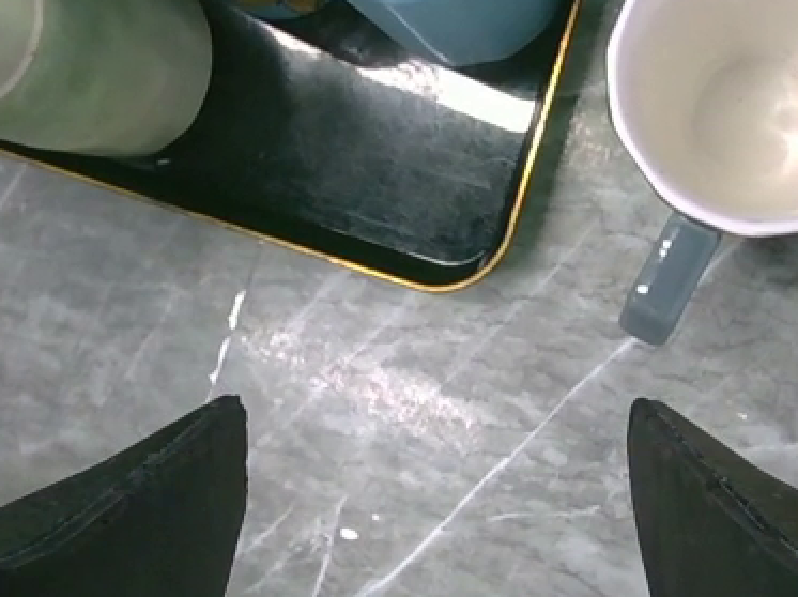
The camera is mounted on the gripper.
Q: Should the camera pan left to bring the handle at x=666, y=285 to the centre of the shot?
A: no
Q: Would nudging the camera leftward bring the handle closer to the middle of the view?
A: no
